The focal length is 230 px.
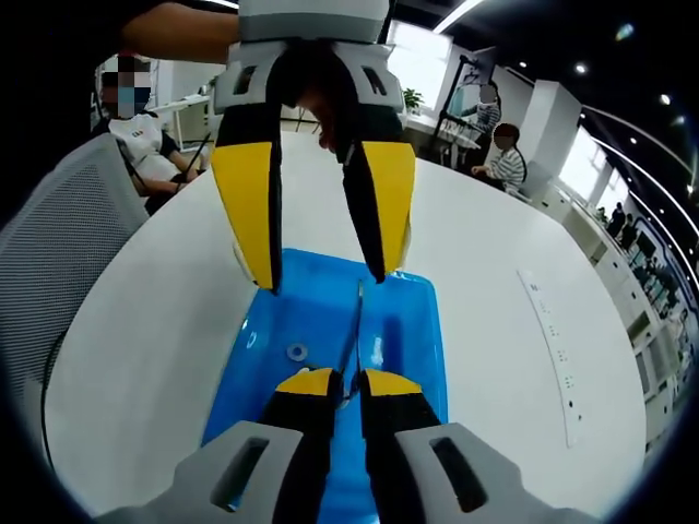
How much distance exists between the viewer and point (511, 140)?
4.467ft

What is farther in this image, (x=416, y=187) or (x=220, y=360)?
(x=416, y=187)

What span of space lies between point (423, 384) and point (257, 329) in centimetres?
11.3

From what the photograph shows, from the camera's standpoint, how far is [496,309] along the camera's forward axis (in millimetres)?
241

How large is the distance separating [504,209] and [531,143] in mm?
3574

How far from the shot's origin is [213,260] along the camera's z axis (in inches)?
8.23

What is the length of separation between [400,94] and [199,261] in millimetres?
229

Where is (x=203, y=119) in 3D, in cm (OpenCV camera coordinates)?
(-216.7, -217.1, 236.4)

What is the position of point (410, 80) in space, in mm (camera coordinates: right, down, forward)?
(979, -3083, 2796)

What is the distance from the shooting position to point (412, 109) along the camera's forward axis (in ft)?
7.732

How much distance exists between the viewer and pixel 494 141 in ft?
4.860

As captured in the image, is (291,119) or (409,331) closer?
(409,331)

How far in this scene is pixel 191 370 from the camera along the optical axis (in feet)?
0.427

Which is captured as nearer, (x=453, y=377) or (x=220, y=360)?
(x=220, y=360)

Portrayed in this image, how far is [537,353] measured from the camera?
0.657ft

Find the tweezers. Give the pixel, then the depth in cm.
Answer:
(357, 317), 19.3 cm

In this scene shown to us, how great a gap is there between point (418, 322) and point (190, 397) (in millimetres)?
182

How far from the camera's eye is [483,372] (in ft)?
0.580
